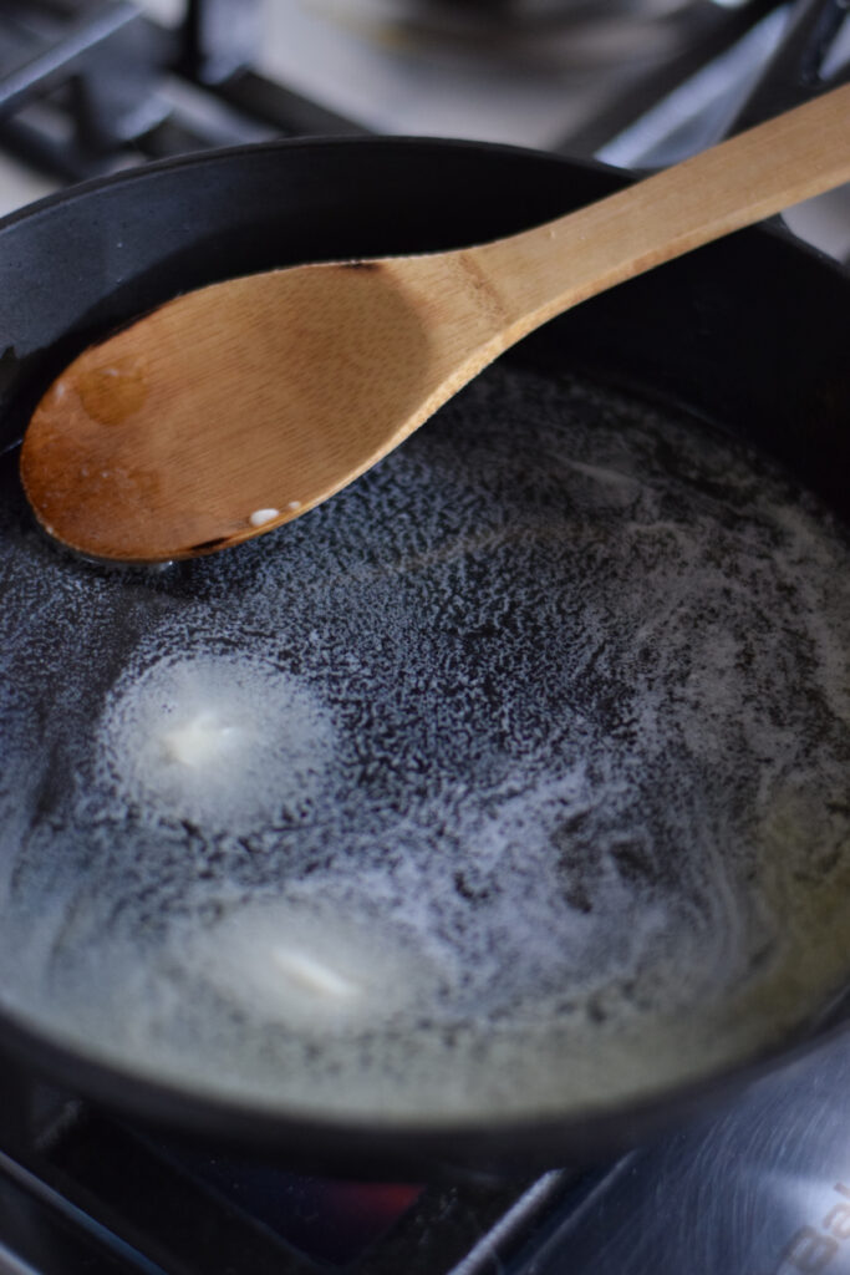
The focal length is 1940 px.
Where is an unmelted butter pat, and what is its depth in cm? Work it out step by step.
Location: (314, 975)
Opposite edges: (273, 954), (356, 996)
Size in pixels = sqrt((356 - 273)^2 + (996 - 954)^2) = 93 px
Physical size: about 1.8 cm
Distance from the camera = focal length * physical size / size in pixels = 1940 * 1.8 / 93 = 37.5 cm
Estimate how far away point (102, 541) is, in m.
0.44
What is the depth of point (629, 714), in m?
0.42
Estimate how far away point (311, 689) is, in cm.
42.4
